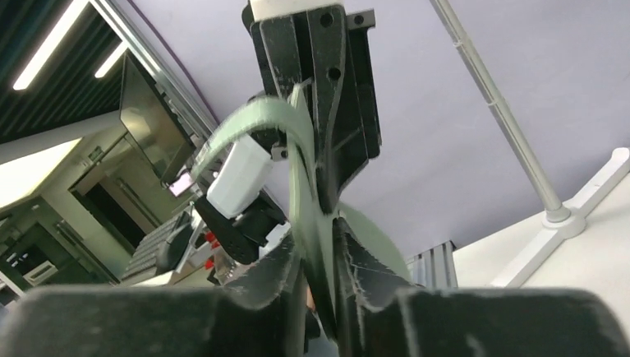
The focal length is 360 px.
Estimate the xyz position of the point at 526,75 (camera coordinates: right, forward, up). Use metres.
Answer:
(0.369, 0.608, 0.180)

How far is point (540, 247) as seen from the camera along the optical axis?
0.554 meters

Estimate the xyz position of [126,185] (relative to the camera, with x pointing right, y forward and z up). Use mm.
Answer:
(-2551, 4863, -96)

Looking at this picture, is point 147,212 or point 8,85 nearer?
point 8,85

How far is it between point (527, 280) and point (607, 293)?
4.27 inches

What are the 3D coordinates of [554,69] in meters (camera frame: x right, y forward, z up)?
(0.409, 0.595, 0.186)

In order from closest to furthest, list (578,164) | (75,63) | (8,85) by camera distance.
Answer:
(578,164) < (8,85) < (75,63)

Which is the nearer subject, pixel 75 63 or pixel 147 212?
pixel 75 63

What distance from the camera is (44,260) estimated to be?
4488mm

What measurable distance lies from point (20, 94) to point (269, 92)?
155.33 inches

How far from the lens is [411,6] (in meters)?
0.611

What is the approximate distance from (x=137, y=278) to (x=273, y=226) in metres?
0.391

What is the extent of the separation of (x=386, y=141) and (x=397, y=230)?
0.691 ft

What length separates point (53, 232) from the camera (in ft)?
14.961

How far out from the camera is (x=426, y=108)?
2.214ft

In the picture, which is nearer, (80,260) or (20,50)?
(20,50)

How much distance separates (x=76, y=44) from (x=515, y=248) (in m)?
3.686

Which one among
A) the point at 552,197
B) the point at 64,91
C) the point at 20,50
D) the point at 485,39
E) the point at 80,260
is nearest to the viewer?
the point at 552,197

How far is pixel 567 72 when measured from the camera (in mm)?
590

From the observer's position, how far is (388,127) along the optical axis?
709mm

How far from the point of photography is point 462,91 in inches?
25.43

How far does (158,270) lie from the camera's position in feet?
2.092

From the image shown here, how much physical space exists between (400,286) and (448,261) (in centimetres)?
69.5
